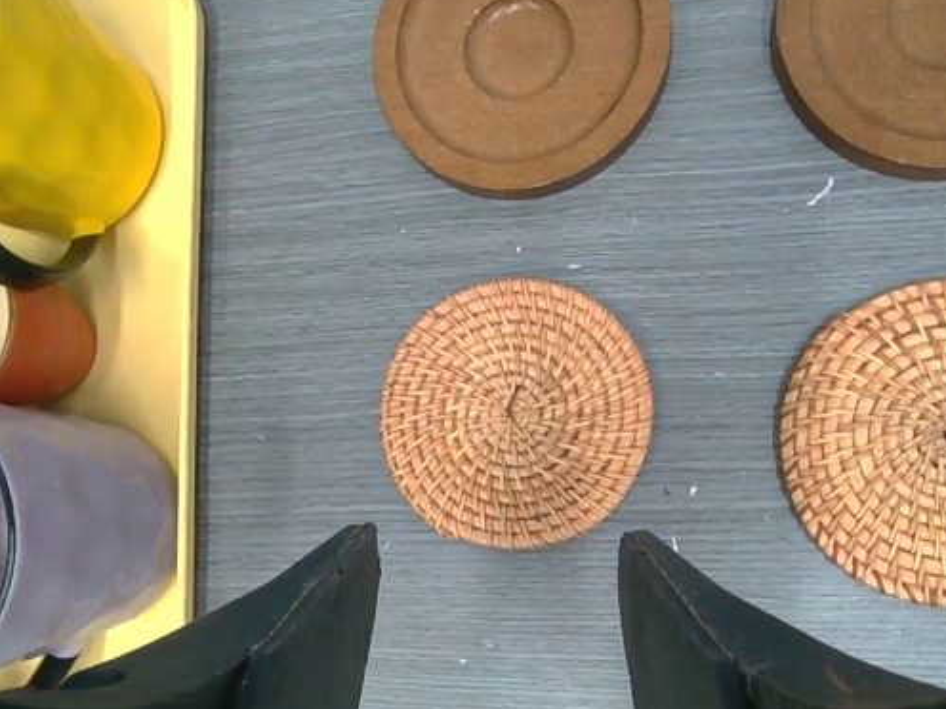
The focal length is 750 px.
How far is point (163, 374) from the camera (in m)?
0.296
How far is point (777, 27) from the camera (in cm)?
25.0
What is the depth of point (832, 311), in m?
0.254
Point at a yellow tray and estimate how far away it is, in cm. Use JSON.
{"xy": [138, 284], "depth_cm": 30.0}
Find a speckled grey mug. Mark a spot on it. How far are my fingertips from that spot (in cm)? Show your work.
Where the fingertips would meet: at (495, 544), depth ≈ 14.9 cm
Speckled grey mug: at (41, 513), depth ≈ 21.7 cm
Ahead = object depth − fingertip depth = 21.7 − 14.9 = 6.8 cm
Right of the fingertips ≈ -13.4 cm
Down from the fingertips ≈ -0.1 cm
Total distance = √(ahead² + right² + down²) = √(6.8² + (-13.4)² + (-0.1)²) = 15.0 cm
